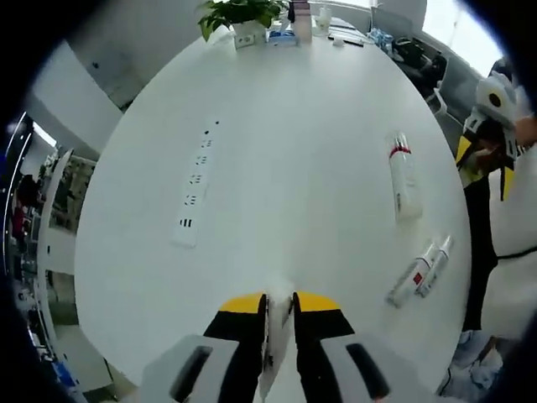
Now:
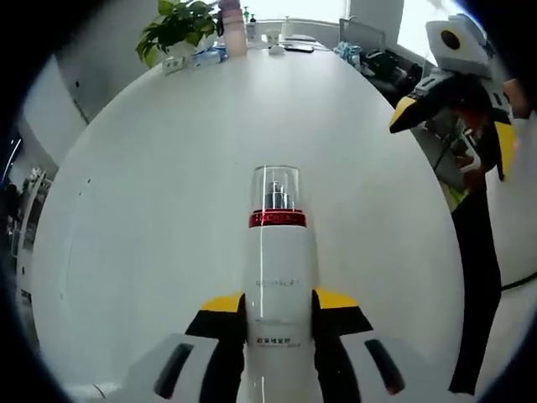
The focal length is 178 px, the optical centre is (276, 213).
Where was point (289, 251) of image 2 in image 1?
[409, 159]
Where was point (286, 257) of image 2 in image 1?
[409, 160]
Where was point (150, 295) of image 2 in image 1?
[342, 184]
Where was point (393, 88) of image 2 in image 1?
[420, 75]
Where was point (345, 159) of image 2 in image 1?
[409, 132]
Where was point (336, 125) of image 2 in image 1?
[402, 114]
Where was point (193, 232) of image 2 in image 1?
[359, 153]
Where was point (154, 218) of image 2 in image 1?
[332, 145]
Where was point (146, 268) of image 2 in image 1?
[336, 170]
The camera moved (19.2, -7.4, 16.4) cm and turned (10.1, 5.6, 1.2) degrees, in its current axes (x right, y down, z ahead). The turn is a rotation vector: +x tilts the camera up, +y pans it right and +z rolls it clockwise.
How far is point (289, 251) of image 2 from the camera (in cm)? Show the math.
Match in image 1: (409, 159)
Lens distortion: too large to triangulate
Depth by eye ~ 9.8 cm
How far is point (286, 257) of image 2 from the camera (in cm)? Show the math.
Match in image 1: (409, 160)
Lens distortion: too large to triangulate
Depth by eye ~ 9.6 cm
